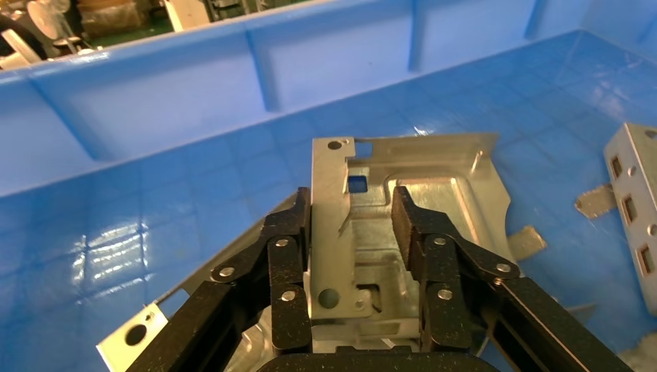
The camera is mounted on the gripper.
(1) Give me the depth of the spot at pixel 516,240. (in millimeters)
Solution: roughly 193 millimeters
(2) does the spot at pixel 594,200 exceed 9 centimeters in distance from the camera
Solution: yes
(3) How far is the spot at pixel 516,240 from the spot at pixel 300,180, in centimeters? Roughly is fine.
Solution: roughly 14 centimeters
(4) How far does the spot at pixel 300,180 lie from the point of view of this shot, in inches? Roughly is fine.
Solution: roughly 9 inches
